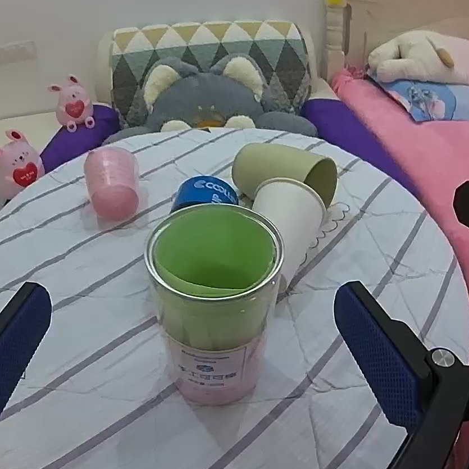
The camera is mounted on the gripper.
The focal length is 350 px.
From the camera's view, would pushing the blue canister on its right side make it slide toward the pink cup at <112, 169>?
Yes

To crop this photo so the white paper cup at <296, 209> is cut out but the blue canister stays in, which side should be trimmed: left or right?
Right

Which would a vertical shutter slit moving right-to-left across the frame expose first, the white paper cup at <296, 209> or the pink cup at <112, 169>?
The white paper cup

